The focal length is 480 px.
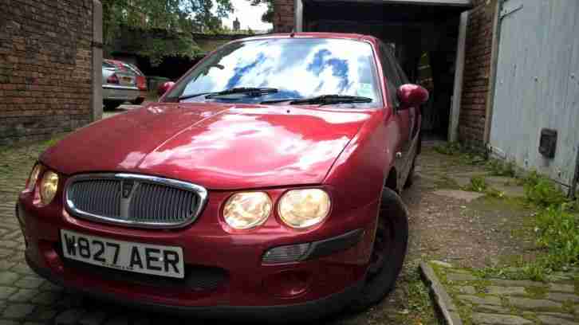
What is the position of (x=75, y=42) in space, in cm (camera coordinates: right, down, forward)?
(-373, -209, 833)

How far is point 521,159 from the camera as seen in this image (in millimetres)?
5688

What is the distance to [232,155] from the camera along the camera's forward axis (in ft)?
6.64

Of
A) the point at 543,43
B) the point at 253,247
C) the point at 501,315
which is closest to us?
the point at 253,247

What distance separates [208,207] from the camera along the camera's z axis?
1.83m

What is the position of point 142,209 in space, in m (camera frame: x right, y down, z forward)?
(-0.58, 0.18, 1.89)

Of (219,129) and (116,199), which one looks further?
(219,129)

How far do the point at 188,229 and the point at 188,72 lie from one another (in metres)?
1.96

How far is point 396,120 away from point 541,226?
1.61m

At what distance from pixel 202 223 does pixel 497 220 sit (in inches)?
120

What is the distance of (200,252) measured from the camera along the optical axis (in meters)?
1.80

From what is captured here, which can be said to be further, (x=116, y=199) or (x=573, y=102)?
(x=573, y=102)

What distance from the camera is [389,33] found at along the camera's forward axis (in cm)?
1259

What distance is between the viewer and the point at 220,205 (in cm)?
183

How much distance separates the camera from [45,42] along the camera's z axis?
743cm

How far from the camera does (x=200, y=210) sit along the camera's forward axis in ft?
6.00

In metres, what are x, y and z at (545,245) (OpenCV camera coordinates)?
(1.74, 0.57, 3.26)

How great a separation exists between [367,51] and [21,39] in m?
5.67

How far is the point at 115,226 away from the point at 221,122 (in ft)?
2.60

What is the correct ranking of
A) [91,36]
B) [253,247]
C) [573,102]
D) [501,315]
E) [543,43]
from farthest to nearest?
[91,36]
[543,43]
[573,102]
[501,315]
[253,247]

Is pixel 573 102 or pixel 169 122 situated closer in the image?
pixel 169 122

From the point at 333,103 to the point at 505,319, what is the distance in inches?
56.1

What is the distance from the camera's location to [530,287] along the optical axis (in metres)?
2.57
